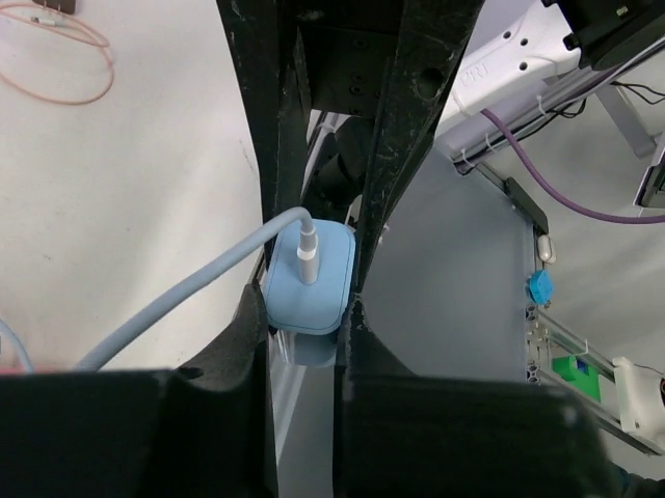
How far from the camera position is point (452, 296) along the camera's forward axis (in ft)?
2.186

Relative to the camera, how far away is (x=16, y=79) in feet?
1.326

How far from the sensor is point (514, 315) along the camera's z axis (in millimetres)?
752

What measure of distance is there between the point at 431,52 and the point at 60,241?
0.390 m

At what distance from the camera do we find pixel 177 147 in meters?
0.480

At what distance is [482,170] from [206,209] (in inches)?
24.71

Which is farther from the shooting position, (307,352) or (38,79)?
(38,79)

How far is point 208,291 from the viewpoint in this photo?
441mm

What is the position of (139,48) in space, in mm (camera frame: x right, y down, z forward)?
(-237, -253, 499)

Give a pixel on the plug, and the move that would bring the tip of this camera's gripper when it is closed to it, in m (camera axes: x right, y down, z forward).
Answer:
(309, 272), offset (-0.001, -0.011, -0.021)

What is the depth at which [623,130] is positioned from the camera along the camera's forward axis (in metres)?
0.672

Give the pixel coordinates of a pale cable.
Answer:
(177,301)

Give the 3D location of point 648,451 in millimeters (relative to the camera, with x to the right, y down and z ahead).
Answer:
(643, 406, 815)

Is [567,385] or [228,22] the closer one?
[228,22]

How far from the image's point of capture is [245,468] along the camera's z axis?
0.065m

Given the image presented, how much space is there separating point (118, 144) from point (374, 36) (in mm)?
398

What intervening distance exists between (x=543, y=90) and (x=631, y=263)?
71.8 centimetres

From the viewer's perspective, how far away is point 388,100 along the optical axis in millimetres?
117
